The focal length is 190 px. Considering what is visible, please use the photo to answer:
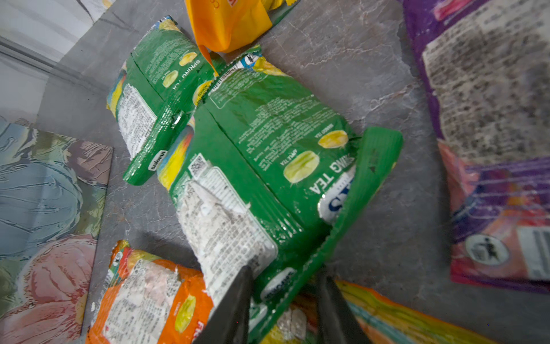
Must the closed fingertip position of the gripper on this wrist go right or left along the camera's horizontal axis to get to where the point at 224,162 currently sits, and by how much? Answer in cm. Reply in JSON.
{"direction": "left", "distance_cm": 3.2}

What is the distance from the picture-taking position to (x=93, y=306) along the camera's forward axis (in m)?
0.209

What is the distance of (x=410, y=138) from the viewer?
0.105 meters

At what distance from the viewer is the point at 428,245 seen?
0.093 meters

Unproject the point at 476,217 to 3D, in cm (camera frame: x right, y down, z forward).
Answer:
(7.4, 1.9, 7.4)

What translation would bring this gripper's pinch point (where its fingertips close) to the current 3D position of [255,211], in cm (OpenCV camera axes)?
(-1.2, -3.0, 0.0)

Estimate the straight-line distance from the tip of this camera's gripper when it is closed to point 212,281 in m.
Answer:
0.035

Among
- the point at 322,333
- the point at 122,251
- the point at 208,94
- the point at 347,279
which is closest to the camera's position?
the point at 322,333

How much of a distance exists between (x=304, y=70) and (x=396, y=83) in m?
0.063

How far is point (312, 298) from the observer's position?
0.075m

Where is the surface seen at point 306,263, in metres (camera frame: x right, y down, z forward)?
(0.011, 0.041, 0.087)

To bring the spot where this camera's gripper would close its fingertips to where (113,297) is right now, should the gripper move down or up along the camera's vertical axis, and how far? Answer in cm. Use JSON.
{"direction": "down", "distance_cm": 4.5}

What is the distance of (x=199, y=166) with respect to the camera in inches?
4.61

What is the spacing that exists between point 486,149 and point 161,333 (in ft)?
0.616

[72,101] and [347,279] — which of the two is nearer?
[347,279]

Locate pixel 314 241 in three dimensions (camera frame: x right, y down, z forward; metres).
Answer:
(0.015, 0.032, 0.088)

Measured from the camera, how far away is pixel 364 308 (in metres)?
0.089

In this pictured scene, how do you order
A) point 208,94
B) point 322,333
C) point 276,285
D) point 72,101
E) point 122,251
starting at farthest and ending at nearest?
point 72,101
point 122,251
point 208,94
point 276,285
point 322,333

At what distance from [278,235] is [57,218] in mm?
262

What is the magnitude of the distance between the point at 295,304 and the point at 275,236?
37 mm

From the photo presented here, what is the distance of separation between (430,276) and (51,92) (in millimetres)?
784

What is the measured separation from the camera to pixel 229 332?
0.184ft

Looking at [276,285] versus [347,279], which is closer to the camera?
[276,285]

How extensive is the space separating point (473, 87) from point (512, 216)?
0.047m

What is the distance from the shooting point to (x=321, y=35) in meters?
0.144

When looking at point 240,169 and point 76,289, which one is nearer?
point 240,169

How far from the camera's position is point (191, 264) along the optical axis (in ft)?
0.524
